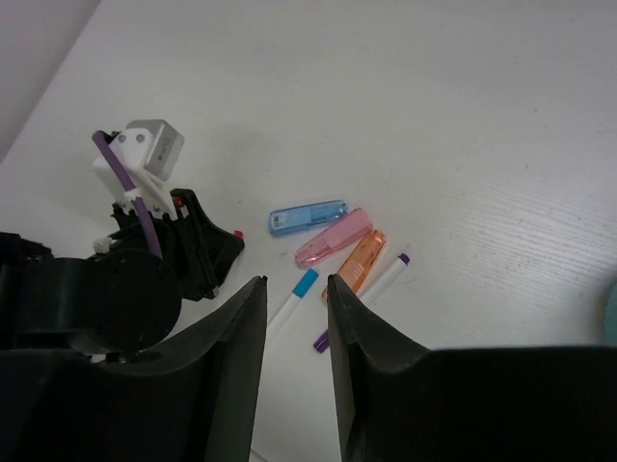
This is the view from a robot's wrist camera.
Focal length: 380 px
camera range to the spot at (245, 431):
0.10 meters.
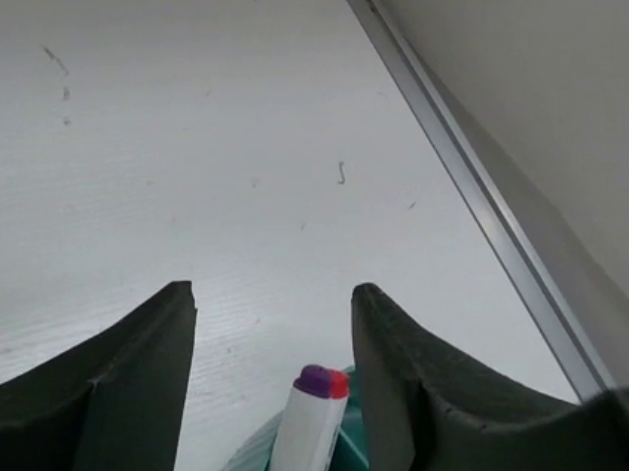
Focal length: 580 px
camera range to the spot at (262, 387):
0.30 meters.
